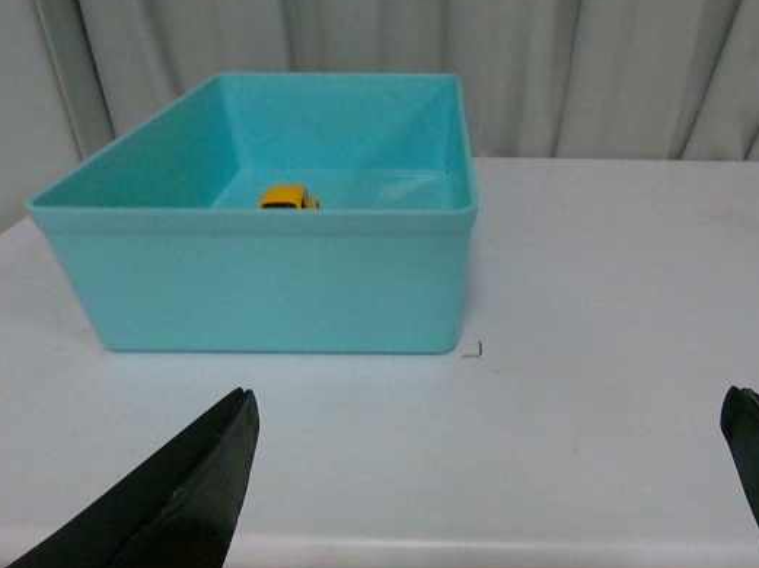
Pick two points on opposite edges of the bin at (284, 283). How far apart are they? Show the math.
Actual size ≈ 23.8 cm
Edge pixels: (29, 210), (475, 214)
Size in pixels = sqrt((475 - 29)^2 + (214 - 210)^2) = 446 px
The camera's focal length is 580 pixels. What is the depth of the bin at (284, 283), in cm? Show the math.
Depth = focal length * actual size / size in pixels = 580 * 23.8 / 446 = 31.0 cm
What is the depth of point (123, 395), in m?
0.339
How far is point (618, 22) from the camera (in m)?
0.573
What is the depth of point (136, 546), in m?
0.066
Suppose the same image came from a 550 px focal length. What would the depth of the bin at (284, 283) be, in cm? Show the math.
Depth = focal length * actual size / size in pixels = 550 * 23.8 / 446 = 29.3 cm
